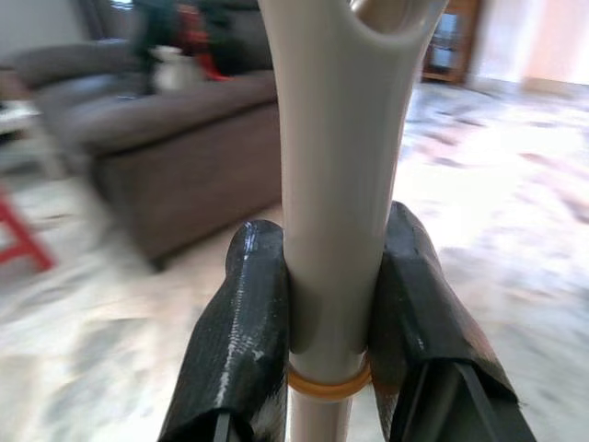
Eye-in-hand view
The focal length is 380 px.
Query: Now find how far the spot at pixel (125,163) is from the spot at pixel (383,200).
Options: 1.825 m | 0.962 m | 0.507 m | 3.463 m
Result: 0.962 m
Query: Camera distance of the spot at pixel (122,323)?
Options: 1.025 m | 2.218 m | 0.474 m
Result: 1.025 m
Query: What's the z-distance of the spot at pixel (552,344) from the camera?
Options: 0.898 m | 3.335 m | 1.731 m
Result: 0.898 m
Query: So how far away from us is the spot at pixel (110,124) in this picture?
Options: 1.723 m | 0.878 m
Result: 0.878 m
